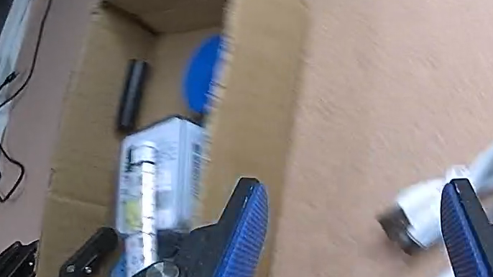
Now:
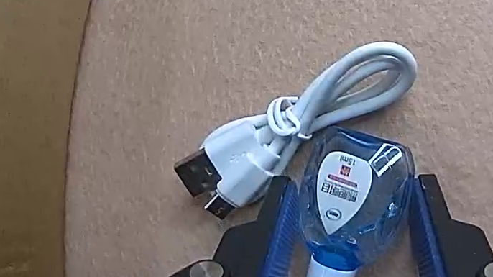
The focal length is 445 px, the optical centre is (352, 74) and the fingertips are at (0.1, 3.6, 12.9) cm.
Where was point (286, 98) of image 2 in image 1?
[459, 167]
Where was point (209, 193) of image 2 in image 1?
[402, 236]
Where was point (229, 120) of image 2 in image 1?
[414, 182]
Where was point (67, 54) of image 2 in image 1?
[280, 130]
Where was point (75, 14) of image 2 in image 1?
[284, 99]
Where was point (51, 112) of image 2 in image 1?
[269, 174]
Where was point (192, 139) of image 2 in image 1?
[386, 196]
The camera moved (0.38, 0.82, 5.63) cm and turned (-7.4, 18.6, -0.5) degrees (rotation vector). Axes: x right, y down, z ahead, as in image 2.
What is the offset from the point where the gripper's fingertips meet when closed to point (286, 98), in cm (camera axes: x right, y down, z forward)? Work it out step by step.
In image 1: (459, 167)
Lens distortion: too large to triangulate
Depth by eye ~ 13.3 cm
Right of the camera = (x - centre x) * depth / focal length = (286 - 352) * 13.3 / 445 = -2.0 cm
Down from the camera = (y - centre y) * depth / focal length = (98 - 74) * 13.3 / 445 = 0.7 cm
Offset = (right, down, depth) - fingertips = (-2.0, 0.7, 13.3) - (0.1, 3.6, 12.9) = (-2.1, -2.9, 0.4) cm
Between the fingers? no
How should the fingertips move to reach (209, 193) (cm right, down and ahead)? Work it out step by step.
In image 1: (402, 236)
Lens distortion: too large to triangulate
Depth by eye ~ 13.6 cm
Right of the camera ~ -4.7 cm
Down from the camera ~ 3.9 cm
Offset = (right, down, depth) - fingertips = (-4.7, 3.9, 13.6) - (0.1, 3.6, 12.9) = (-4.8, 0.3, 0.7) cm
Between the fingers? maybe
